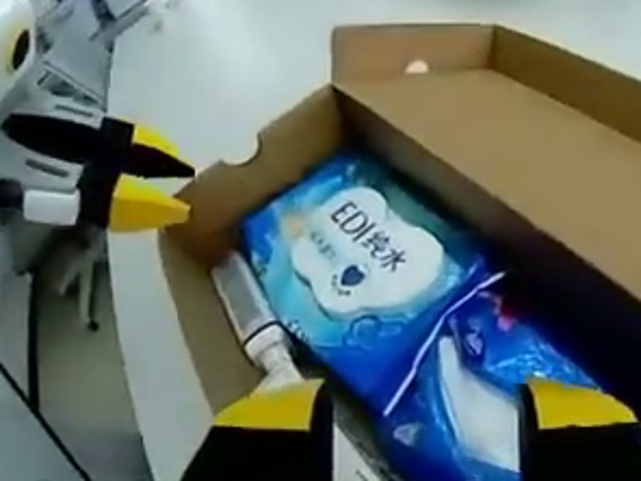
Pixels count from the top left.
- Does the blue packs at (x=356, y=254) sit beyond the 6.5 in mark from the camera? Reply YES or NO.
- YES
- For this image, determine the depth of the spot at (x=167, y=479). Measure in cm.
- Around 27 cm
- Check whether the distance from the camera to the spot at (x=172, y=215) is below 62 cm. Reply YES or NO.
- YES
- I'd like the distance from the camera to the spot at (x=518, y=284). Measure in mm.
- Around 202 mm
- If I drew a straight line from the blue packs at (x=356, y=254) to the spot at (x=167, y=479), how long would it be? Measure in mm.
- Around 205 mm
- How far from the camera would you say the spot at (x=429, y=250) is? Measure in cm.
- Around 24 cm
